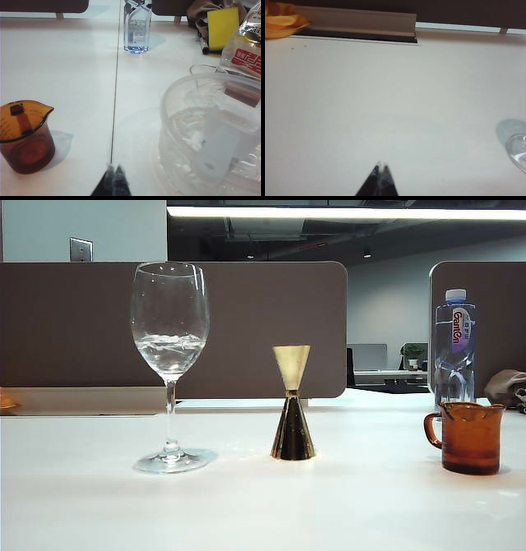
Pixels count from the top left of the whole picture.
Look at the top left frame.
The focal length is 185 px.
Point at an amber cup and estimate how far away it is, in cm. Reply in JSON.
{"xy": [25, 136], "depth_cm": 16.9}
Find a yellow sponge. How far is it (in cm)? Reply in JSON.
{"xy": [223, 26], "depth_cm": 44.7}
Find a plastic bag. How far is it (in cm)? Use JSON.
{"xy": [248, 44], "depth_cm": 33.3}
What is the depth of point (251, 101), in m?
0.259
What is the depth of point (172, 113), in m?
0.256
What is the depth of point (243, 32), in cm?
34.7
